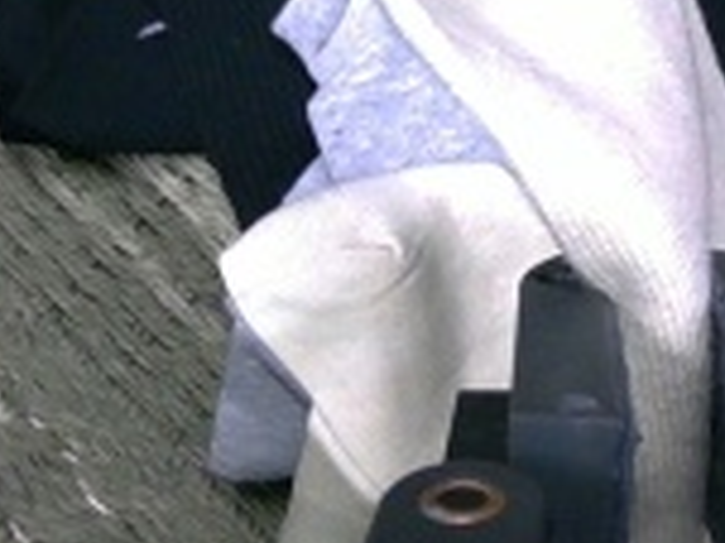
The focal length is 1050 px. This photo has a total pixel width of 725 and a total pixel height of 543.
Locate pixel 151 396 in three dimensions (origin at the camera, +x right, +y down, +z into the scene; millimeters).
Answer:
(-57, 35, 309)

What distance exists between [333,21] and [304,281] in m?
0.077

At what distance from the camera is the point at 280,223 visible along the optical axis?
0.258 m

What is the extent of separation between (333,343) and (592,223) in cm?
16.2

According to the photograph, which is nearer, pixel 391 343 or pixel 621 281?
pixel 621 281

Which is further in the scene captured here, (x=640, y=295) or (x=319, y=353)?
(x=319, y=353)

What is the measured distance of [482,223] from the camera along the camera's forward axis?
26.2cm

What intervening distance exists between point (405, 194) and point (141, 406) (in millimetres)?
105

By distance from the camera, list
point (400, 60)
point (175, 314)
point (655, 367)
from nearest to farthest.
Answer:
point (655, 367), point (400, 60), point (175, 314)

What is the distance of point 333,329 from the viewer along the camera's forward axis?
255mm

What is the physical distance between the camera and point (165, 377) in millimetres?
308

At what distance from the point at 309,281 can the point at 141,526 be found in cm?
6.6

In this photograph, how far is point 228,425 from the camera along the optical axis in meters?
0.279

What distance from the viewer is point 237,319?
0.928 ft

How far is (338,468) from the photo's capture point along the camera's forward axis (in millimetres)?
261

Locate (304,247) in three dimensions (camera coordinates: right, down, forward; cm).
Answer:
(-1.2, -0.6, 25.4)

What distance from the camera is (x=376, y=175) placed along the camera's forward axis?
0.863 ft
